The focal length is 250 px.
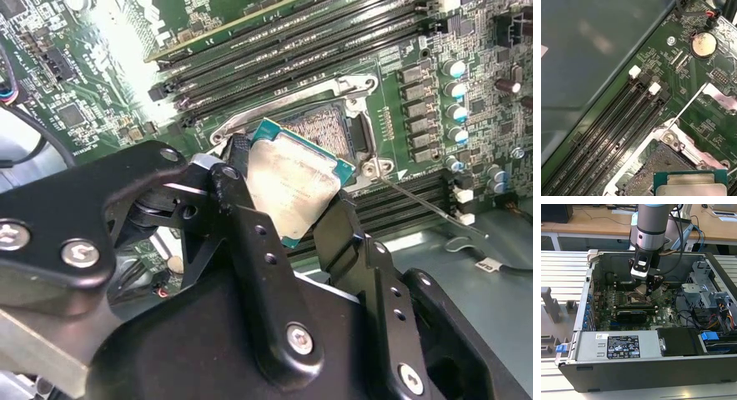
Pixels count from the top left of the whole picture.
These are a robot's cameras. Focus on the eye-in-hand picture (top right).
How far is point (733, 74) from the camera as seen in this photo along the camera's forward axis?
20.4 cm

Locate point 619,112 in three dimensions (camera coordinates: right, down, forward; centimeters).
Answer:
(-1.6, 1.2, 21.4)

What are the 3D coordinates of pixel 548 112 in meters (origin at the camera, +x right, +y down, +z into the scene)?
(-0.057, 0.010, 0.170)

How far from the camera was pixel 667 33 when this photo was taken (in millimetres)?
215

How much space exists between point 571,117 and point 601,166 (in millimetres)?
49

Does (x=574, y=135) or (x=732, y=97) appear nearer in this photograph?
(x=732, y=97)

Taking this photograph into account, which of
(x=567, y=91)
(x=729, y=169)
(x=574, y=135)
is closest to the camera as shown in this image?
(x=567, y=91)

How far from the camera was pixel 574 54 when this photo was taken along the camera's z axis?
5.67 inches

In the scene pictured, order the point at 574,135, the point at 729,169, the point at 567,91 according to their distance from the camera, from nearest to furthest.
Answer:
the point at 567,91, the point at 729,169, the point at 574,135

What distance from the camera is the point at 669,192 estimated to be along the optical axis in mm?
145

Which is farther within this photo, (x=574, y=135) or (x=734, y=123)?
(x=574, y=135)

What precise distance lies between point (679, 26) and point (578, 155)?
0.141 meters

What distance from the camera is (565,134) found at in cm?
22.4

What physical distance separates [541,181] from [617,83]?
108 mm

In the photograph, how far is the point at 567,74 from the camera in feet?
0.507

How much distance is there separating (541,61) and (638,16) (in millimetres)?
80

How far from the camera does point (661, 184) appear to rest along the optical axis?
148mm

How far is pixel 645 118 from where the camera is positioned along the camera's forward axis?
211 mm

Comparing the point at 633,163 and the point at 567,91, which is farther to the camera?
the point at 633,163

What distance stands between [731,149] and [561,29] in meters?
0.156

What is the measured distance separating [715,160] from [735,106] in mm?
49

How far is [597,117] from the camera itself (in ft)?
0.720

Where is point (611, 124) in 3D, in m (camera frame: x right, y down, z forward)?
(-0.023, 0.023, 0.218)
